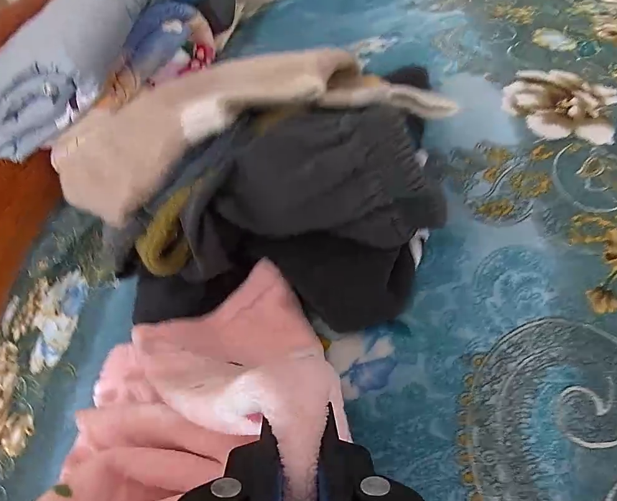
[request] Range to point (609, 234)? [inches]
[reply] Point (609, 234) sits about 10.1in away.
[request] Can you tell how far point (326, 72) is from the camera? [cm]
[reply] It's 38.1cm away.
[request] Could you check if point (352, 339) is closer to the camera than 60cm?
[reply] Yes
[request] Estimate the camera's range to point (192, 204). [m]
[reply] Point (192, 204) sits about 0.287m away.
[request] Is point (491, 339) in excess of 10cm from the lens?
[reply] Yes
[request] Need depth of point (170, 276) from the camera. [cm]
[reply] It's 37.4cm away.
